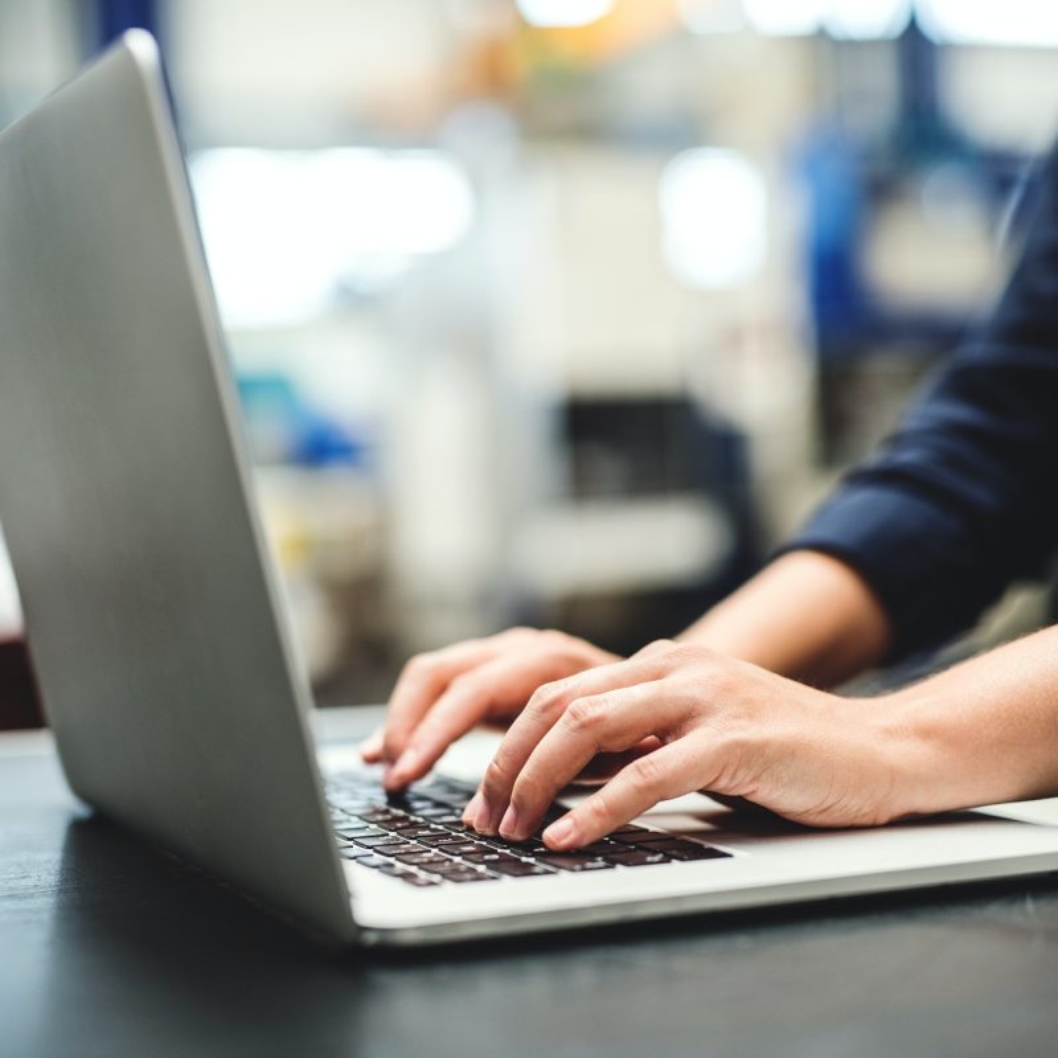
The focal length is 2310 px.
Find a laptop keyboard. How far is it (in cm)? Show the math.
Position in the image: (460, 852)
Edges: (333, 820), (726, 856)
Apparent size = √((726 − 333)² + (856 − 820)²) = 395 px
Physical size ≈ 12.5 cm
Depth = focal length × physical size ÷ apparent size = 2310 × 12.5 ÷ 395 = 73.1 cm
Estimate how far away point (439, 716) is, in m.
0.865
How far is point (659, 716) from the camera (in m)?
0.730
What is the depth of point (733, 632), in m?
1.014
